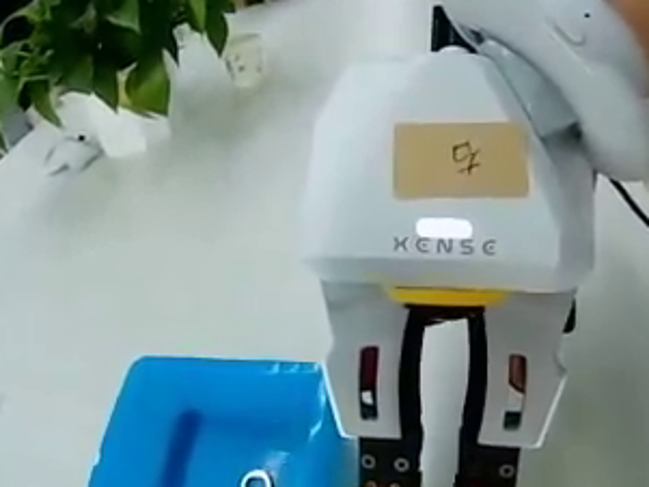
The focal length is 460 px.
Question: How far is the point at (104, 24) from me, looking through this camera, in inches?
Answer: 17.5

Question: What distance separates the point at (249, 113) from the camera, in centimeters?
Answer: 62.6

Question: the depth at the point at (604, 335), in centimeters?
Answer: 24.4

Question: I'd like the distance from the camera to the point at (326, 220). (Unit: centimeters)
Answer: 9.0

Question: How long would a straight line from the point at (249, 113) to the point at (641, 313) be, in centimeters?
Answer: 54.6

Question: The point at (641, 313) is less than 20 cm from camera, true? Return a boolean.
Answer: False

